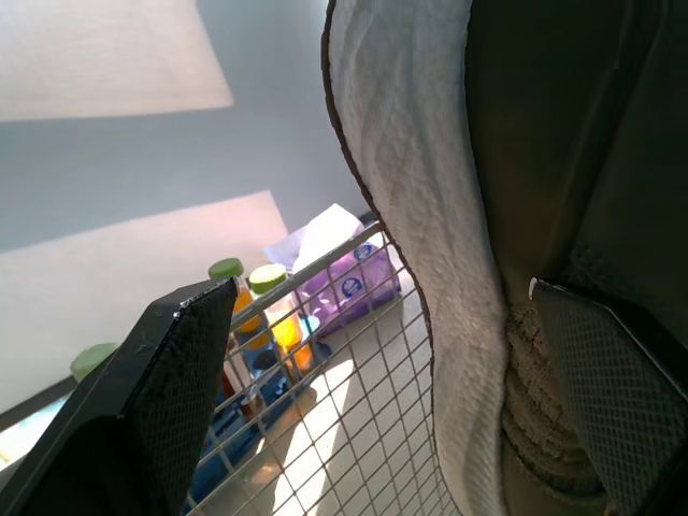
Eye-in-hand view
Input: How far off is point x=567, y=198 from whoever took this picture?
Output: Its depth is about 83 mm.
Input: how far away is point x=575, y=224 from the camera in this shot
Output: 86 mm.
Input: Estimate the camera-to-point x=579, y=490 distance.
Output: It's 106 mm away.
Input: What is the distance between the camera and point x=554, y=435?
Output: Roughly 105 mm from the viewpoint.
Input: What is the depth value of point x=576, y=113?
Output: Looks like 73 mm.
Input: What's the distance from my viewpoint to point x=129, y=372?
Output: Roughly 62 mm.
